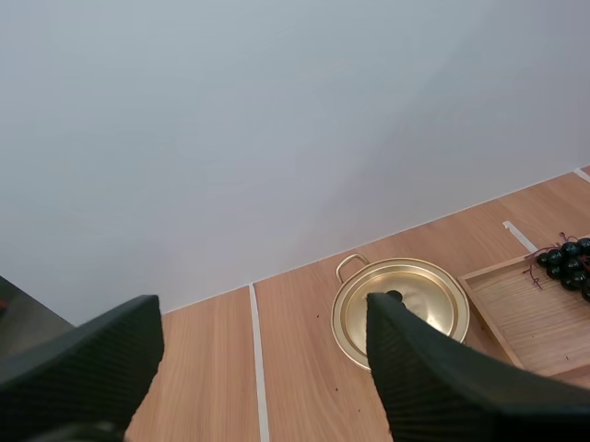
(1) Checking: how far is point (239, 358) from my camera right now?
Solution: around 553 mm
(2) Checking: how far is point (220, 414) from my camera right now?
Solution: around 494 mm
(3) Checking: how far is point (545, 49) from my camera right now?
Solution: around 479 mm
